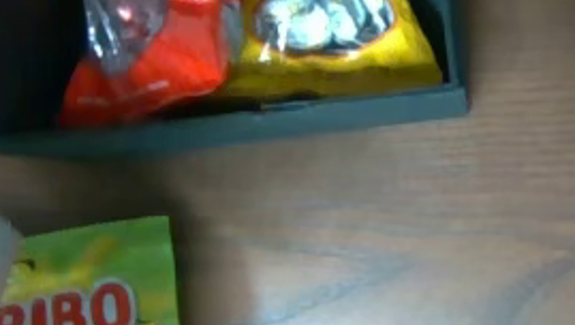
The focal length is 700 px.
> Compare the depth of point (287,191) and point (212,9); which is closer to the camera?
point (212,9)
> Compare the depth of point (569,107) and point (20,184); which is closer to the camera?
point (569,107)
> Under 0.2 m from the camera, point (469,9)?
no
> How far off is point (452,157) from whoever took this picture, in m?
0.332
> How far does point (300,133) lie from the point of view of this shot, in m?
0.347
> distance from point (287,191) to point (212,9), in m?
0.098
